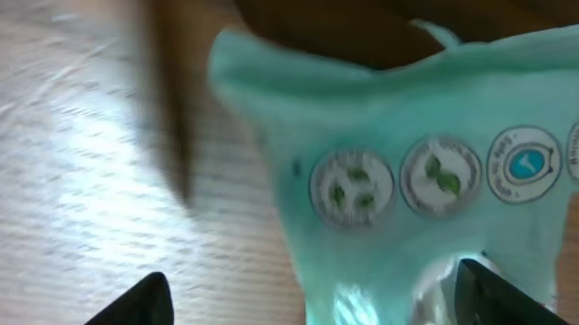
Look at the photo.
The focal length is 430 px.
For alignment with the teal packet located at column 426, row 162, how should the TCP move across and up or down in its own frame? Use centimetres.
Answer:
2.9 centimetres to the right; 2.5 centimetres up
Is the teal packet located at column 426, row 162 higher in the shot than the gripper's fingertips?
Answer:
yes
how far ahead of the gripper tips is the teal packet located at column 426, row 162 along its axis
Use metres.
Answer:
0.020 metres
